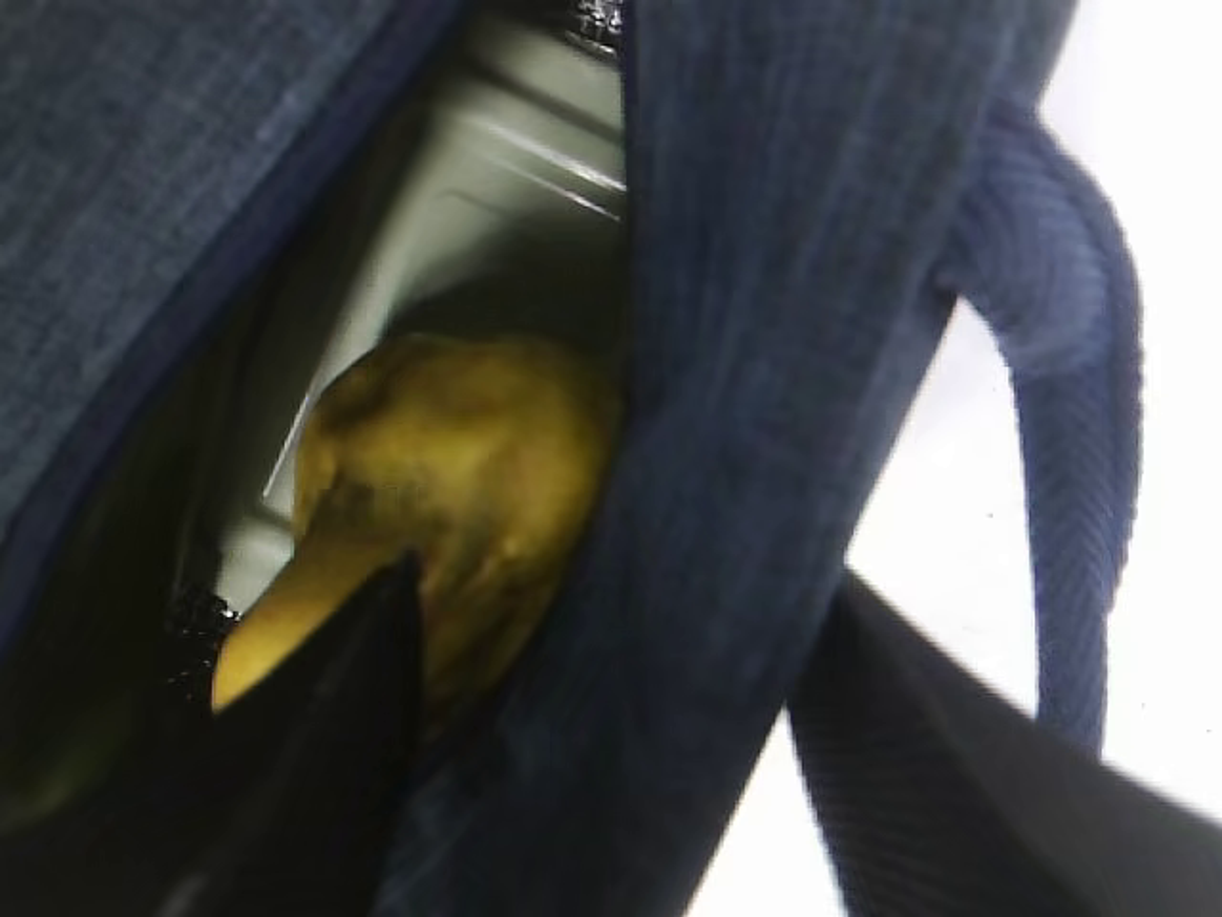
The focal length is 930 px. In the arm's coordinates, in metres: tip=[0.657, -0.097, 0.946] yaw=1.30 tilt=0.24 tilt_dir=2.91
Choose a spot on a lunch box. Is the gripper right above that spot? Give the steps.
Lunch box: at (499, 172)
Where the gripper would land: (601, 413)
Error right in the picture: about -0.022 m
Error up in the picture: about 0.063 m
Picture right, in the arm's axes = (cos(yaw), sin(yaw)) = (cos(1.30), sin(1.30)) = (0.267, 0.964)
Picture up, in the arm's axes = (-sin(yaw), cos(yaw)) = (-0.964, 0.267)
Move = error right * picture right + error up * picture up = -0.022 * (0.267, 0.964) + 0.063 * (-0.964, 0.267) = (-0.067, -0.004) m
Goal = tip + move = (0.657, -0.097) + (-0.067, -0.004) = (0.590, -0.101) m
Length of the move = sqrt((-0.067)^2 + (-0.004)^2) = 0.067 m
Lined up (within 0.02 m)? 0.067 >= 0.02, so no
